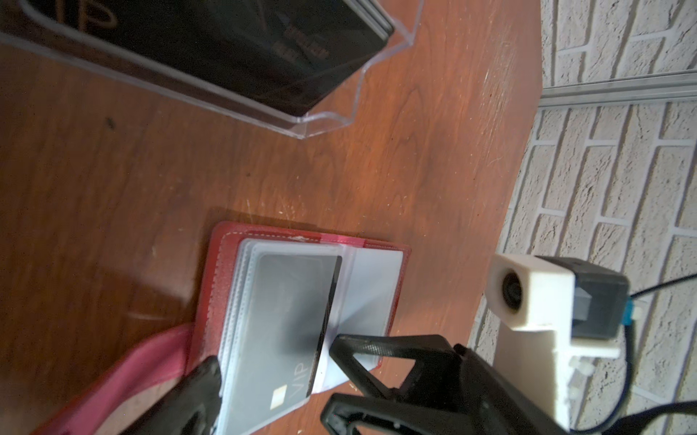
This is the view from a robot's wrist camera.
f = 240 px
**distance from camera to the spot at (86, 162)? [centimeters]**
7.1cm.

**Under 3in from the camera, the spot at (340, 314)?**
No.

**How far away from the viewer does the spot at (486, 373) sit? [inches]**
3.1in.

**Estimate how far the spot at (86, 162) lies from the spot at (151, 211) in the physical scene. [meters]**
0.020m.

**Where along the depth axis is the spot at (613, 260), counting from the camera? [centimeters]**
46.2cm.

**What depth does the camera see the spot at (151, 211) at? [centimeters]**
8.4cm.

